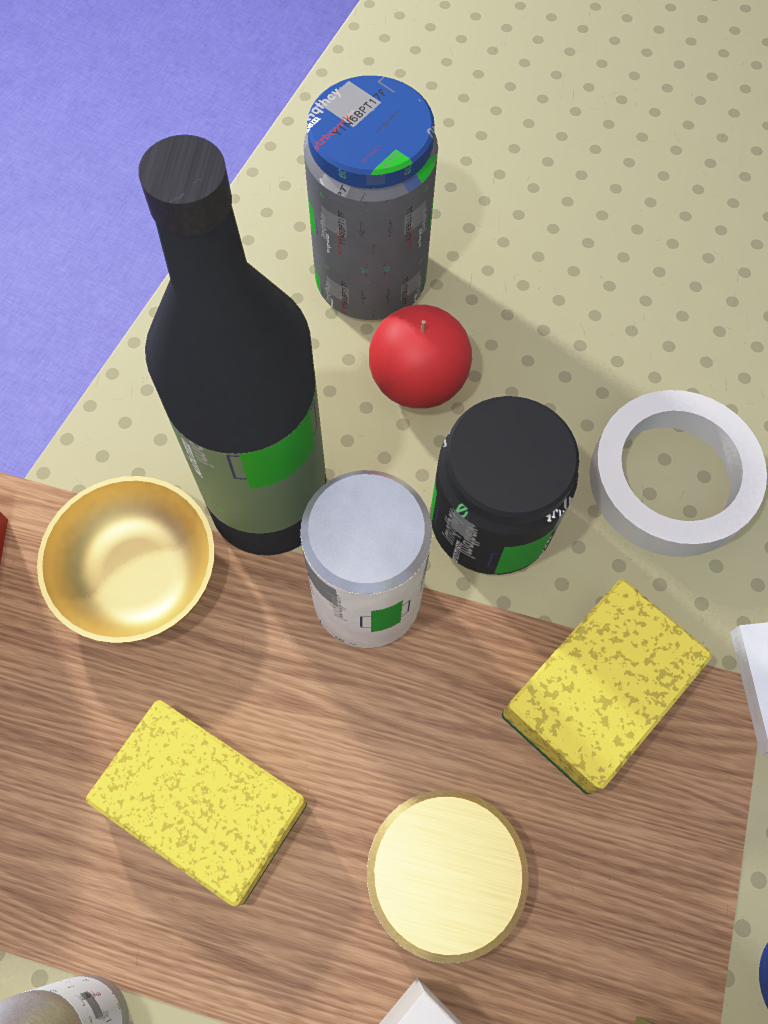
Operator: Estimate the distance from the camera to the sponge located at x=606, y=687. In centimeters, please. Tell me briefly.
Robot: Maybe 52.9 centimeters.
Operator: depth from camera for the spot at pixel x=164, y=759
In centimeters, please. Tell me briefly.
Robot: Approximately 51.8 centimeters.
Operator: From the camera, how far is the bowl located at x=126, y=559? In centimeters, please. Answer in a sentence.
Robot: The depth is 58.7 centimeters.
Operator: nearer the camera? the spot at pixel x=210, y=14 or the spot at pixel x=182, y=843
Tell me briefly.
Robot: The spot at pixel x=182, y=843, I think.
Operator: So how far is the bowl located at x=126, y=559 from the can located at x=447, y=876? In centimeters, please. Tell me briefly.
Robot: About 26.7 centimeters apart.
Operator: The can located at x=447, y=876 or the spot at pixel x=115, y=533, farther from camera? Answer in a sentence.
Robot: My answer is the spot at pixel x=115, y=533.
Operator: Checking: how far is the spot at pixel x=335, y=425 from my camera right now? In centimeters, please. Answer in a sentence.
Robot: Its depth is about 62.8 centimeters.
